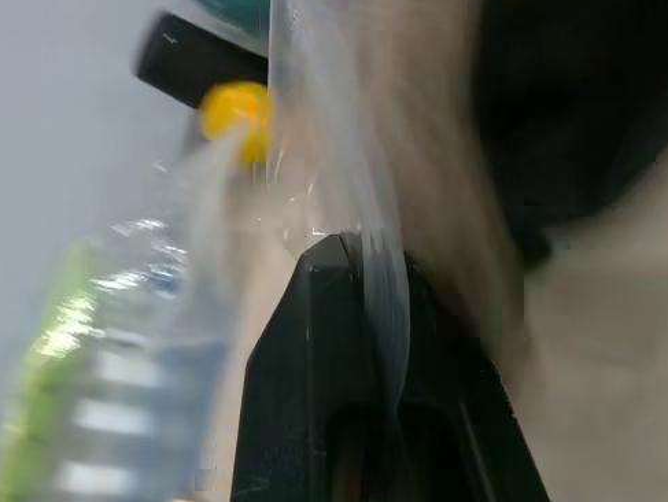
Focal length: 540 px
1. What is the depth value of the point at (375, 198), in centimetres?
approximately 7.7 cm
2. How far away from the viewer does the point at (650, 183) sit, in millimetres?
approximately 149 mm
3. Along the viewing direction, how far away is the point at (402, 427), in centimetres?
approximately 6.4 cm
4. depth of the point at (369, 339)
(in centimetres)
approximately 6.9 cm
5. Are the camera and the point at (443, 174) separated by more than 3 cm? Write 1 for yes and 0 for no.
1
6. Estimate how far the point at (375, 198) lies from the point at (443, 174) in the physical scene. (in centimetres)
approximately 1.0 cm
